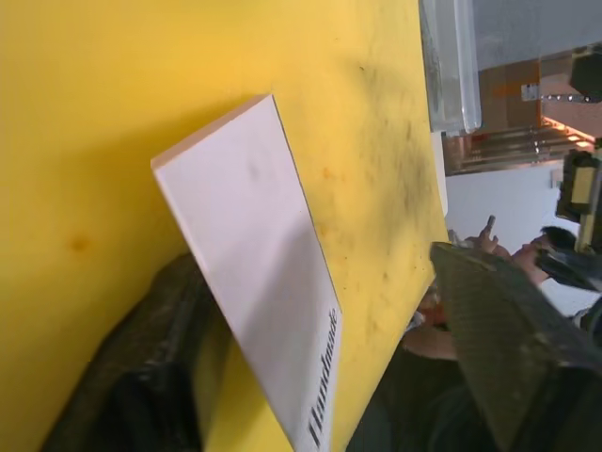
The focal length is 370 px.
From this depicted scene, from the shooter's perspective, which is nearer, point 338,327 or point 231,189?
point 231,189

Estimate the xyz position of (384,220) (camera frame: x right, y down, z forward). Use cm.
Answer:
(4.5, -0.4, 19.8)

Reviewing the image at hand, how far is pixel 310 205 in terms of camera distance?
0.13 metres

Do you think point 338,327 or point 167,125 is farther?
point 338,327

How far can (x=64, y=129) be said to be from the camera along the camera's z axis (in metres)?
0.06

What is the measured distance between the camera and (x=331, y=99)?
149 millimetres

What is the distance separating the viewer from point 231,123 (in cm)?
7.2

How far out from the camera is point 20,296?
0.190 feet

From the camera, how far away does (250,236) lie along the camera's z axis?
72 mm

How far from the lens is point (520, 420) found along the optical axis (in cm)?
6.3

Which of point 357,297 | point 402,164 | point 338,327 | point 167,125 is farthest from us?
point 402,164

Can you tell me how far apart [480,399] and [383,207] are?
0.428 ft

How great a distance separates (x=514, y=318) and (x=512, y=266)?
0.01m

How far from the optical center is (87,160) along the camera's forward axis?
2.61 inches

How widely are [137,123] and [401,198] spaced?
0.589 ft

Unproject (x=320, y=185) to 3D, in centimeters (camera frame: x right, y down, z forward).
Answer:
(0.7, -1.6, 13.8)

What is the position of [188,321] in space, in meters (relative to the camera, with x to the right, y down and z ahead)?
(-0.018, 0.015, 0.061)

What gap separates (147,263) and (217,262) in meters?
0.02

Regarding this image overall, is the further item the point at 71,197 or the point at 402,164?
the point at 402,164

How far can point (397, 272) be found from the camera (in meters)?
0.21

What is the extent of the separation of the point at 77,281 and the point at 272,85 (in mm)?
79

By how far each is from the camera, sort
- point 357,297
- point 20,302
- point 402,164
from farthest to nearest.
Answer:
point 402,164 > point 357,297 > point 20,302

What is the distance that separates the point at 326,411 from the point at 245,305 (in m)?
0.05
